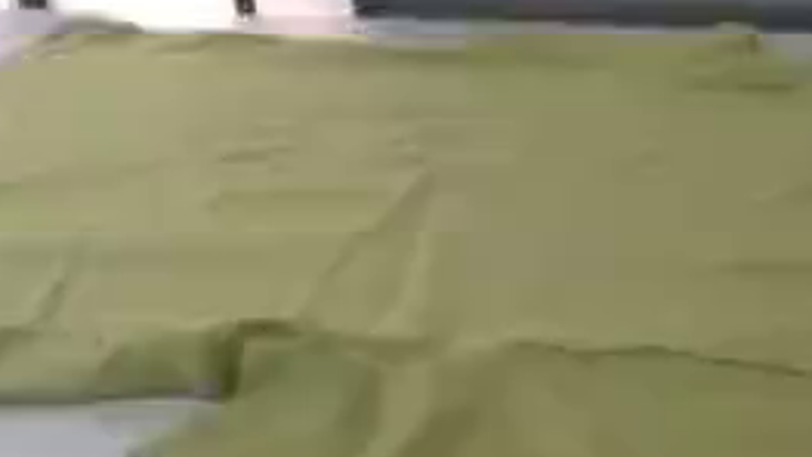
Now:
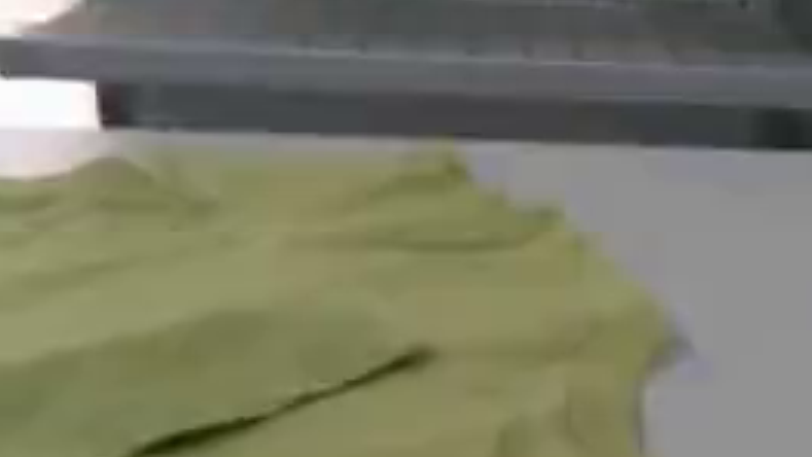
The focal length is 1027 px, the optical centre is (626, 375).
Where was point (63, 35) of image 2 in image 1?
out of view
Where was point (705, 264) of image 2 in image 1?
out of view
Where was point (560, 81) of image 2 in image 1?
out of view
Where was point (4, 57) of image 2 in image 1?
out of view
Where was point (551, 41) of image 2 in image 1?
out of view
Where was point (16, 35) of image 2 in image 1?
out of view
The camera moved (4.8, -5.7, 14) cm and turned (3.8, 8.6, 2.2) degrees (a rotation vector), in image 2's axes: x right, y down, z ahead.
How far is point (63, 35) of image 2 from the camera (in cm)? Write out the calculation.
Same point in image 1: out of view, so can't triangulate
Depth ≈ 104.3 cm
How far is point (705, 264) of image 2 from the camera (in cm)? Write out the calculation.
Same point in image 1: out of view, so can't triangulate
Depth ≈ 42.3 cm
